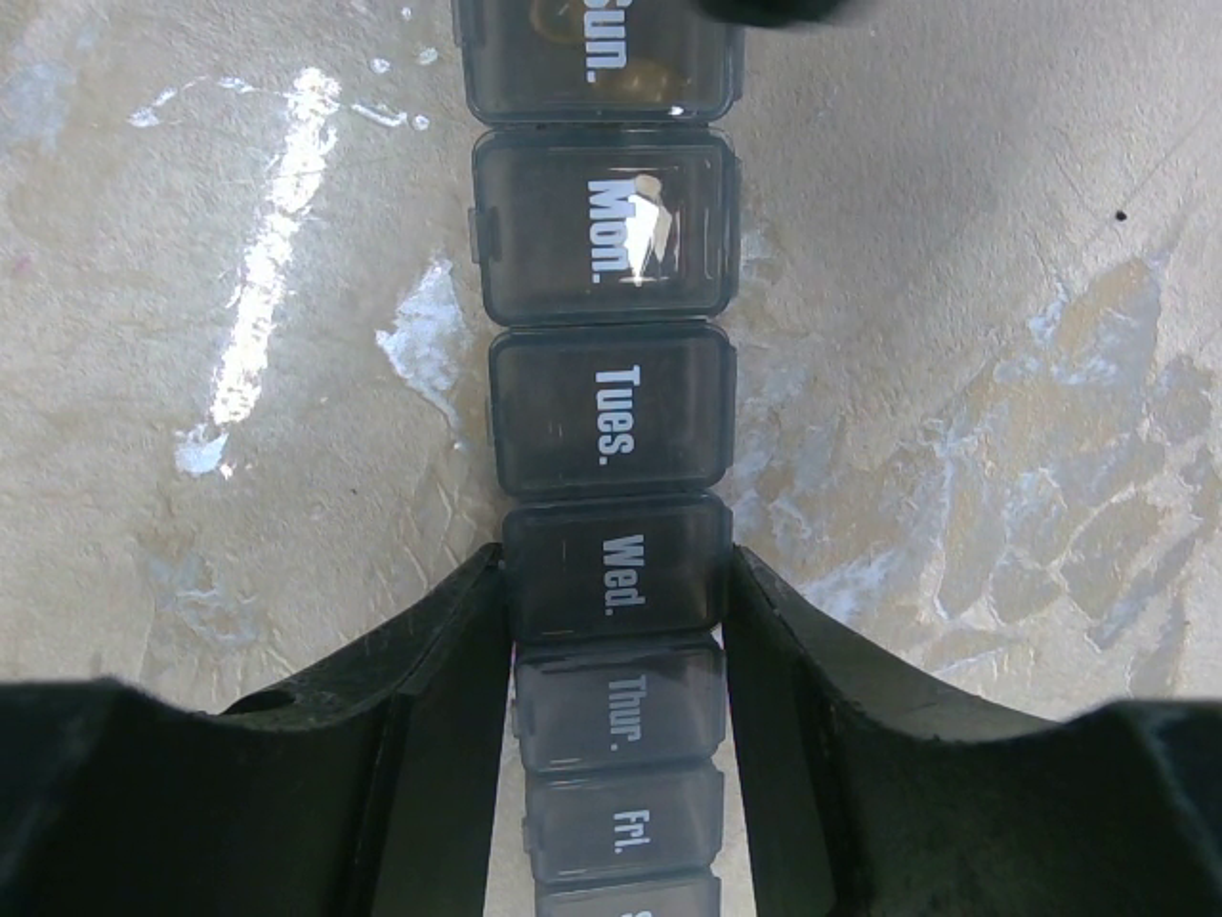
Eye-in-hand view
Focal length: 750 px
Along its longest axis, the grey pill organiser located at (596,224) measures 4 centimeters.
